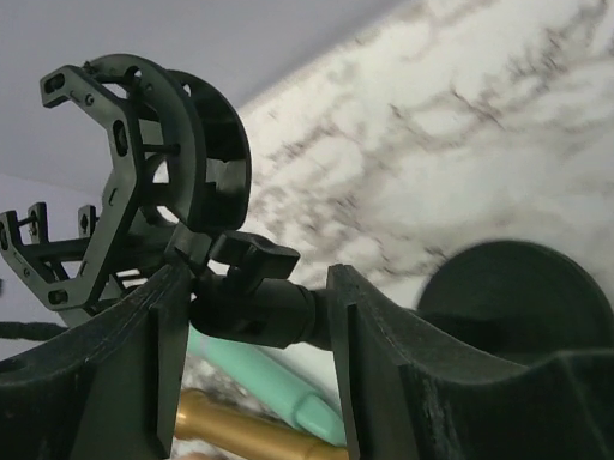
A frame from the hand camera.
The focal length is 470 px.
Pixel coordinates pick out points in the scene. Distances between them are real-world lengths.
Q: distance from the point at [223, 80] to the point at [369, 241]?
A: 26.8 centimetres
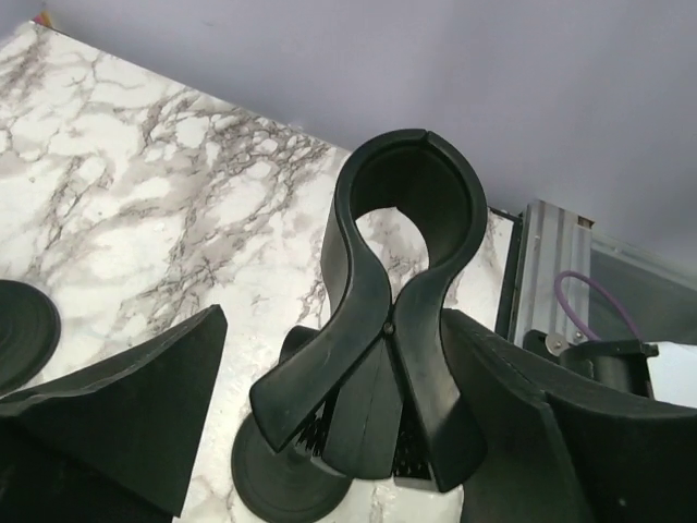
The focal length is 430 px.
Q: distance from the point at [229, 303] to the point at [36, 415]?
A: 38.6 centimetres
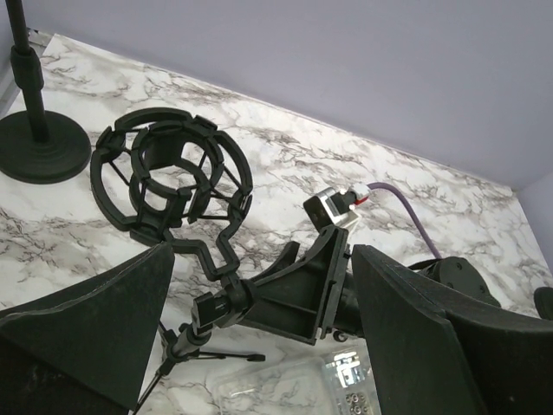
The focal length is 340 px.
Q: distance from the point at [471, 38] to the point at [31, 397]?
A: 70.3 centimetres
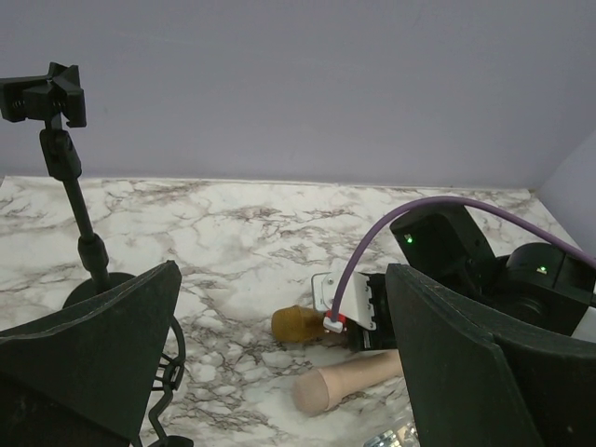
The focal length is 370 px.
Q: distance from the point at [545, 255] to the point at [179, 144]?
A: 53.6 centimetres
